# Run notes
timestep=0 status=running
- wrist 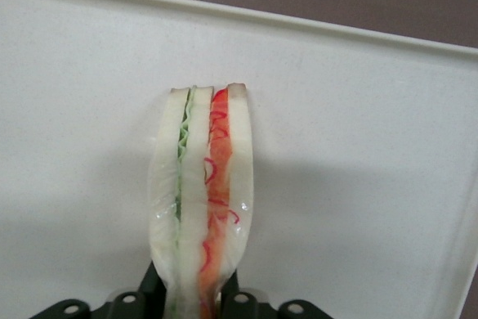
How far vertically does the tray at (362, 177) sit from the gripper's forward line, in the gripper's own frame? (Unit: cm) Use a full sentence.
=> To line the gripper up with the tray at (362, 177) in its own frame, it must move 4.0 cm up.
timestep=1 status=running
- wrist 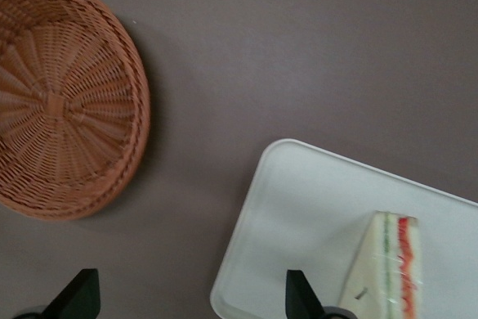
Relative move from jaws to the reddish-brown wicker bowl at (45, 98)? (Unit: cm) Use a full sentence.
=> The three-part move needed to put the fingertips on the reddish-brown wicker bowl at (45, 98) is 22.3 cm to the left, 10.6 cm up and 29.0 cm forward.
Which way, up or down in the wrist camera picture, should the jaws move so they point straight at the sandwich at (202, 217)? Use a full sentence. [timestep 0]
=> In my own camera frame, to point at the sandwich at (202, 217) I have to go up.
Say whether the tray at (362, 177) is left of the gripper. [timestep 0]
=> No.
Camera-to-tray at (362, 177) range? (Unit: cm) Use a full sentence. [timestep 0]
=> The depth at the tray at (362, 177) is 21.1 cm.
